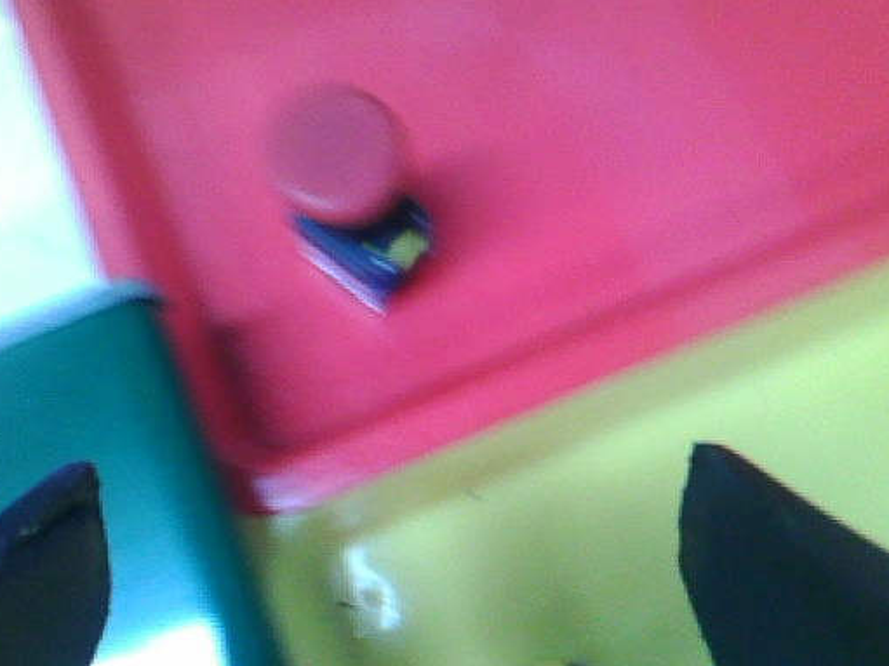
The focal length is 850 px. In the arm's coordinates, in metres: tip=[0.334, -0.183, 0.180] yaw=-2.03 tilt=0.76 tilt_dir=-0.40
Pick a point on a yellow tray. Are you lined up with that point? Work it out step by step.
Yellow tray: pixel (517, 550)
Going straight down, the gripper lands at: (437, 593)
Gap right in the picture ≈ 0.025 m
Gap up in the picture ≈ 0.012 m
Picture right, in the arm's axes = (cos(yaw), sin(yaw)) = (cos(-2.03), sin(-2.03)) = (-0.443, -0.896)
Picture up, in the arm's axes = (-sin(yaw), cos(yaw)) = (0.896, -0.443)
Move = gap right × picture right + gap up × picture up = 0.025 × (-0.443, -0.896) + 0.012 × (0.896, -0.443) = (0.000, -0.028) m
New position = tip + move = (0.334, -0.183) + (0.000, -0.028) = (0.334, -0.211) m
Distance to move = √(0.000² + (-0.028)²) = 0.028 m
Lined up (within 0.02 m)? 0.028 ≥ 0.02, so no
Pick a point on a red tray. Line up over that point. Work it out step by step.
Red tray: pixel (672, 98)
Going straight down, the gripper lands at: (437, 593)
Gap right in the picture ≈ 0.092 m
Gap up in the picture ≈ 0.165 m
Picture right, in the arm's axes = (cos(yaw), sin(yaw)) = (cos(-2.03), sin(-2.03)) = (-0.443, -0.896)
Picture up, in the arm's axes = (-sin(yaw), cos(yaw)) = (0.896, -0.443)
Move = gap right × picture right + gap up × picture up = 0.092 × (-0.443, -0.896) + 0.165 × (0.896, -0.443) = (0.107, -0.156) m
New position = tip + move = (0.334, -0.183) + (0.107, -0.156) = (0.441, -0.339) m
Distance to move = √(0.107² + (-0.156)²) = 0.189 m
Lined up to begin with (within 0.02 m)? 0.189 ≥ 0.02, so no
